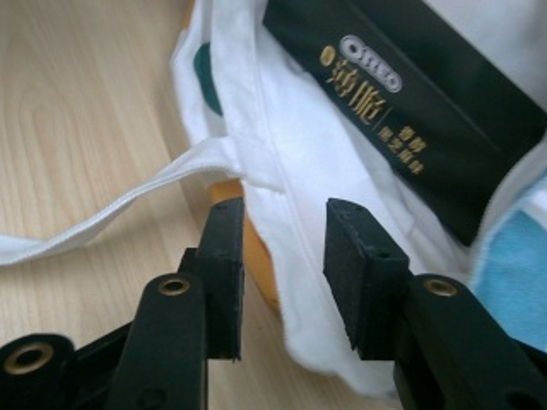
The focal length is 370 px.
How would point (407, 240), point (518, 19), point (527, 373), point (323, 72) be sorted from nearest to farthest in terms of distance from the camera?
point (527, 373)
point (407, 240)
point (323, 72)
point (518, 19)

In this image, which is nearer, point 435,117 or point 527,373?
point 527,373

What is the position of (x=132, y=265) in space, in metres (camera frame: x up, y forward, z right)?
(-0.027, 0.163, -0.063)

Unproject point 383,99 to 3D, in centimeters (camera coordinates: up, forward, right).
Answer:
(5.5, 19.9, 5.8)

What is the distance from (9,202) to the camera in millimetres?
159

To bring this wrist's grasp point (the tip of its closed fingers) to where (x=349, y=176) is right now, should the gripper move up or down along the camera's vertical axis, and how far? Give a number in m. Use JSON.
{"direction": "up", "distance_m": 0.023}

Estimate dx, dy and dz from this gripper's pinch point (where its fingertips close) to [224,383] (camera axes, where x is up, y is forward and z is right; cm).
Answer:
(-6.6, 4.0, -2.3)

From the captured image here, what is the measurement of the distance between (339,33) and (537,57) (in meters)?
0.139

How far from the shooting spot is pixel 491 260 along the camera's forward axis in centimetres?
12.3

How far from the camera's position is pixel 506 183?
0.139 metres

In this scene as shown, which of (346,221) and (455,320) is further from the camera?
(346,221)

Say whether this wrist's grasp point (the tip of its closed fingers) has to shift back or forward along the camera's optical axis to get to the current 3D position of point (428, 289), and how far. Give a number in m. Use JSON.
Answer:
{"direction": "back", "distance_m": 0.041}

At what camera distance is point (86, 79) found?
0.197m

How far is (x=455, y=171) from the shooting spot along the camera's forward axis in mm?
189

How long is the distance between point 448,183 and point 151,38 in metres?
0.190

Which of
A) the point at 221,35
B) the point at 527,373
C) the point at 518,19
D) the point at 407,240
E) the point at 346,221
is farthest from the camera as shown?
the point at 518,19

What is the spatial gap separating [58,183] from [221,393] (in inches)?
4.72

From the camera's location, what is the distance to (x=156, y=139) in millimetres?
193

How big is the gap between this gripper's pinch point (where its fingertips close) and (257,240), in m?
0.050

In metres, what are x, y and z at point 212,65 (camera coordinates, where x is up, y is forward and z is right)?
(0.072, 0.189, -0.031)

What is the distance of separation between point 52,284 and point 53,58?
4.98 inches

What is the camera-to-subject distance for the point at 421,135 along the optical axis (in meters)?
0.193

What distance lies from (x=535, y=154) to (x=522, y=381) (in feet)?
0.379

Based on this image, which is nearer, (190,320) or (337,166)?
(190,320)

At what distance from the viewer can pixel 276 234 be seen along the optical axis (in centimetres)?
16.1

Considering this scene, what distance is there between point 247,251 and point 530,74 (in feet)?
0.719

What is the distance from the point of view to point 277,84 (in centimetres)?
21.6
